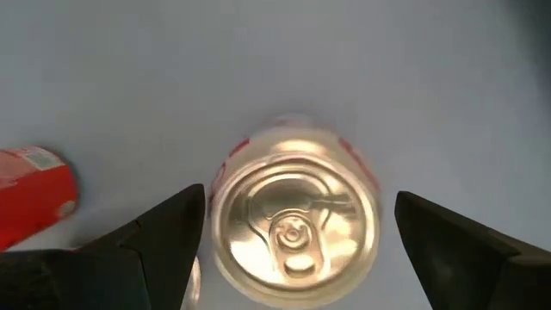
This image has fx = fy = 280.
How far is the point at [285, 27] from me, looking through this camera? Use cm. Round it. Digits only.
Answer: 21
Determine whether the point at [333, 158] is positioned farther from the camera than the point at [386, 144]. (yes/no)
Answer: no
Find the distance between the point at [140, 97] and the camera. Use cm. Round it. Digits only.
Answer: 22
What's the camera's distance to the point at [182, 18]? Use cm. Round it. Digits only.
Answer: 21
Estimate depth: the point at [349, 126]. Use cm. Round it. Digits only.
Answer: 21
